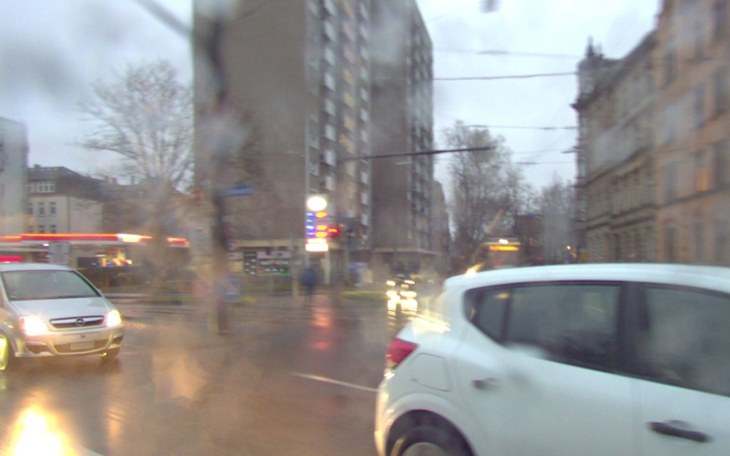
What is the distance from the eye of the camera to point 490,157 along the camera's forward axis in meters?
21.4

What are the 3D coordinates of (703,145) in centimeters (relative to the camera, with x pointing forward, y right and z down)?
(2786, 1722, -409)

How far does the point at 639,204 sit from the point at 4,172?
3552 cm

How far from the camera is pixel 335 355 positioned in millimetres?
9760

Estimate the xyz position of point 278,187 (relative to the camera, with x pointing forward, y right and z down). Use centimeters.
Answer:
(5989, -872, -392)

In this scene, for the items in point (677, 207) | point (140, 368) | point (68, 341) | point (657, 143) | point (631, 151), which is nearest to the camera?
point (68, 341)

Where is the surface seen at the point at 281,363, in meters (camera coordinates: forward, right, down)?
(12.11, -1.74, 2.80)

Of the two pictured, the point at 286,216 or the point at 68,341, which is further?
the point at 286,216

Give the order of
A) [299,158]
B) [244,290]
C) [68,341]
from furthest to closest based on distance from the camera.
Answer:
1. [299,158]
2. [244,290]
3. [68,341]

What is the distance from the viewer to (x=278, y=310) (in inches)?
487

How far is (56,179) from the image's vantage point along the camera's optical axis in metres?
20.1

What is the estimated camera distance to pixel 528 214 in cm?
4553

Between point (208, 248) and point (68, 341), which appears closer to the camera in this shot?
point (68, 341)

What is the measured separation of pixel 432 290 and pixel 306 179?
56372 millimetres

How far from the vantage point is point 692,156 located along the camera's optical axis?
29171mm

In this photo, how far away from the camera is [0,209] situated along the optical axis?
1966cm

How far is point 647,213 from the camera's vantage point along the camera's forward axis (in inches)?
1443

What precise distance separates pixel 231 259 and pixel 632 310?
28109 mm

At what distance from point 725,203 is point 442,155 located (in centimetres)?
1432

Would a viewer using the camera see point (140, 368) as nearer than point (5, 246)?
Yes

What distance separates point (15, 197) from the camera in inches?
773

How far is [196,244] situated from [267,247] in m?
16.9

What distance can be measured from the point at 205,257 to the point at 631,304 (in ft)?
90.3
